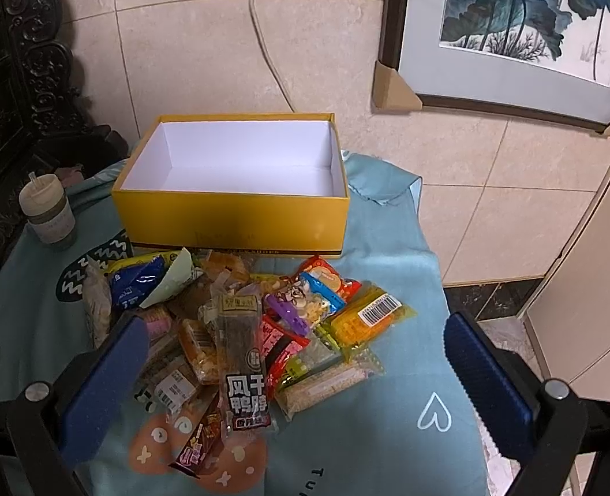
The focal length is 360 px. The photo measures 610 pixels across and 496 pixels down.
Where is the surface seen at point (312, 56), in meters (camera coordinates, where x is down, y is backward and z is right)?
(-0.330, -0.551, 0.014)

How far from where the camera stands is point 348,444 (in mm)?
334

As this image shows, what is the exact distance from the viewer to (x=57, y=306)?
426 millimetres

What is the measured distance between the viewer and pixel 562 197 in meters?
0.822

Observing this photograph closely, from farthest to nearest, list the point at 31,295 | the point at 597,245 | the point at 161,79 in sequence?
the point at 597,245
the point at 161,79
the point at 31,295

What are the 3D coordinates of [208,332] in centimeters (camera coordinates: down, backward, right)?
(9.6, -38.1, -10.8)

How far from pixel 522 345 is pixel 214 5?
4.924 feet

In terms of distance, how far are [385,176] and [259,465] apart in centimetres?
52.0

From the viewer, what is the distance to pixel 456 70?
0.539 metres

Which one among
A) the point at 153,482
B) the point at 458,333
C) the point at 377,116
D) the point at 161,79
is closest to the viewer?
the point at 458,333

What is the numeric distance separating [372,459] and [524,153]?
2.433 ft

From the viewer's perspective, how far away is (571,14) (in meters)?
0.425

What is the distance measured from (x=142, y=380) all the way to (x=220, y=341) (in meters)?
0.124

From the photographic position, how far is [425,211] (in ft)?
2.744

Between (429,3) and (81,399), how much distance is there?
627 millimetres

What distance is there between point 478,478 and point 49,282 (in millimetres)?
643

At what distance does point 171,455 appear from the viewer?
31.5 centimetres

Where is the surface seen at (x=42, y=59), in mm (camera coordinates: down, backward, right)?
(-312, -421, -455)

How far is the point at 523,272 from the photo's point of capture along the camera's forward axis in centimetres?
107.7

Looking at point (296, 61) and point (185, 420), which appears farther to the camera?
point (296, 61)

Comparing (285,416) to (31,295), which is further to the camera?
(31,295)

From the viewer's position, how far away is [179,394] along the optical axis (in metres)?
0.342

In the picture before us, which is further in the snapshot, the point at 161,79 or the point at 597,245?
the point at 597,245
